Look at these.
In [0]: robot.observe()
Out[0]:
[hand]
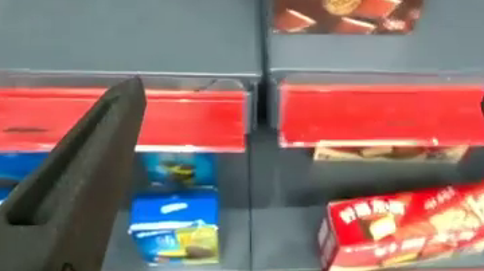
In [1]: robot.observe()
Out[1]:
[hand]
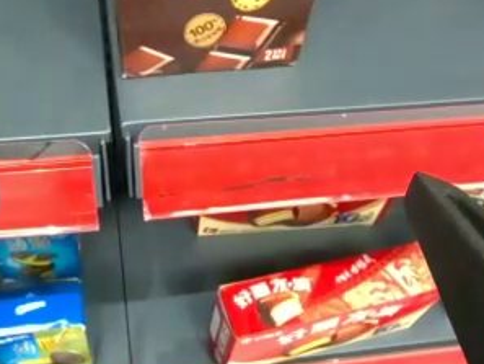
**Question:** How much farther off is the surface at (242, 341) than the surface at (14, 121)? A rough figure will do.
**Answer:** Close to 0.27 m.

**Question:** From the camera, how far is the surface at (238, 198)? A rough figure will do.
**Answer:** Its depth is about 0.27 m.

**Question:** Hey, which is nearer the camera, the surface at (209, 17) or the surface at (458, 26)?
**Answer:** The surface at (209, 17) is in front.

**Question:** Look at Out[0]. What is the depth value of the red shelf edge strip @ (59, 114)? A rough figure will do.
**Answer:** 0.27 m from the camera.

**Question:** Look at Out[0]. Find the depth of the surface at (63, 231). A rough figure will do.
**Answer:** Looks like 0.08 m.

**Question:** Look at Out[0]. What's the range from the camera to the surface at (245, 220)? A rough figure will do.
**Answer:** That's 0.65 m.

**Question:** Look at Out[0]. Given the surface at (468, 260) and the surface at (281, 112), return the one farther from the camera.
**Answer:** The more distant is the surface at (468, 260).

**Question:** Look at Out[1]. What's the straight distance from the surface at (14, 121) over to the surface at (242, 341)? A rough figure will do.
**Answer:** Somewhere around 0.35 m.

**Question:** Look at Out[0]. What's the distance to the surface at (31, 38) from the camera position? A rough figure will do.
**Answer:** 0.28 m.

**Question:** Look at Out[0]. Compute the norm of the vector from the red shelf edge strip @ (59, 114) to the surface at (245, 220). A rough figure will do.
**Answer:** The distance is about 0.42 m.

